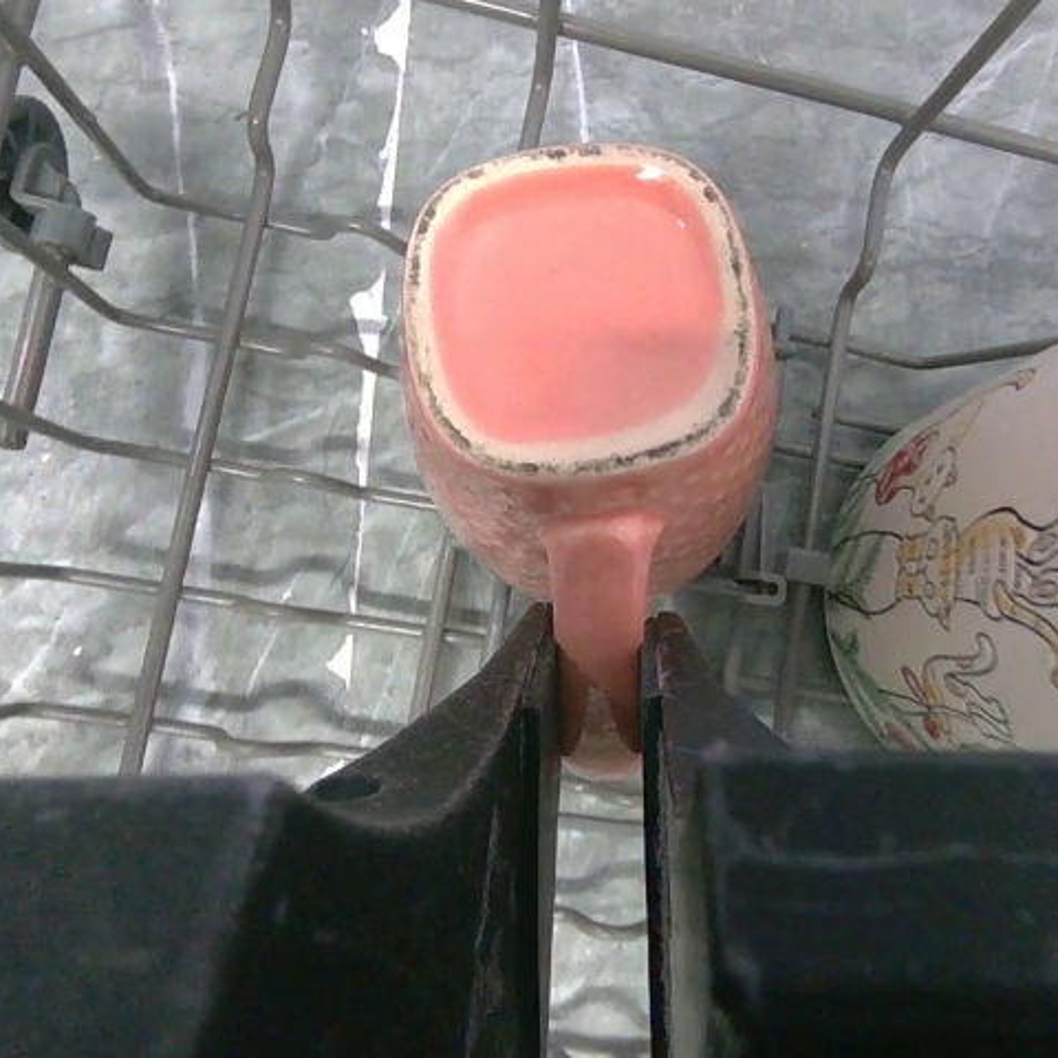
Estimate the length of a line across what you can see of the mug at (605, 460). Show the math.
Actual size ≈ 6.8 cm
Edges: (543, 148), (641, 638)
Size in the image = √((641 - 543)² + (638 - 148)²) = 500 px
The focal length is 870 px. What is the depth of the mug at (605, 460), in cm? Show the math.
Depth = focal length × actual size / size in the image = 870 × 6.8 / 500 = 11.8 cm
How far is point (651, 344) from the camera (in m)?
0.109
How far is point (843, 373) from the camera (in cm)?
22.5
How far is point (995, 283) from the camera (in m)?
0.235
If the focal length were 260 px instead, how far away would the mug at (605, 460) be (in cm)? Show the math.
Depth = focal length × actual size / size in the image = 260 × 6.8 / 500 = 3.5 cm
